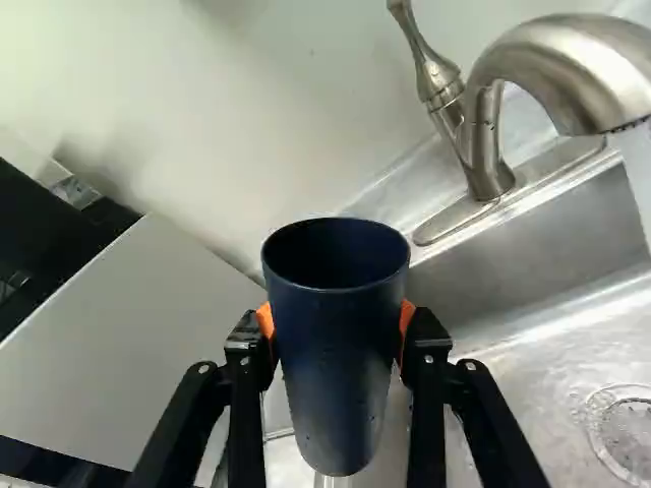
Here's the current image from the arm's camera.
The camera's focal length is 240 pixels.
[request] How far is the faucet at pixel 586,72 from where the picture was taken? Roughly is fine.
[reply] Approximately 10 centimeters.
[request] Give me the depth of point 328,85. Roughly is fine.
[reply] I'd say 37 centimeters.
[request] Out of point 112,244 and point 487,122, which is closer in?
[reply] That's point 487,122.
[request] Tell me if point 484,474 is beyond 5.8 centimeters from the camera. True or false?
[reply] true
